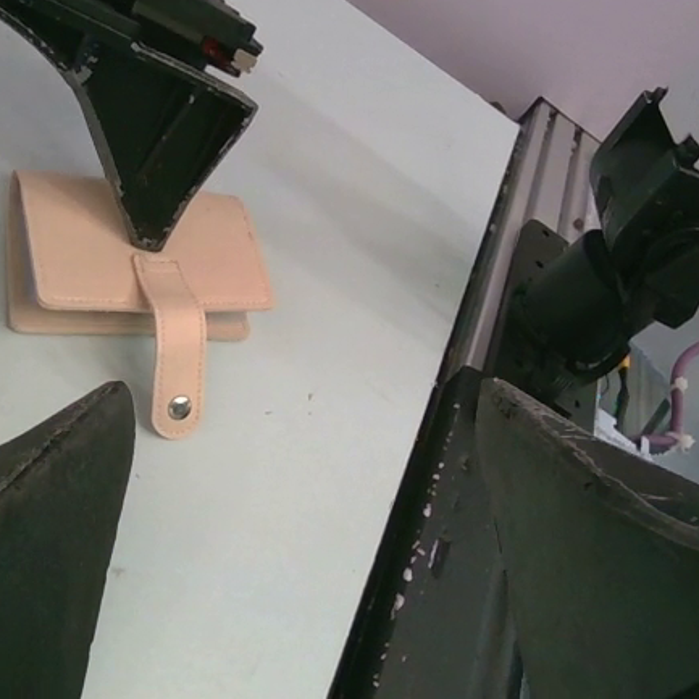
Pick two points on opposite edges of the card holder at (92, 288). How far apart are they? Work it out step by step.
Actual size ~ 10.4 cm
Edges: (9, 293), (247, 322)
Apparent size = sqrt((247 - 9)**2 + (322 - 293)**2) = 240 px
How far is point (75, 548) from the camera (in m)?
0.111
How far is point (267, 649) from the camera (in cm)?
24.6
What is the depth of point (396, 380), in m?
0.355
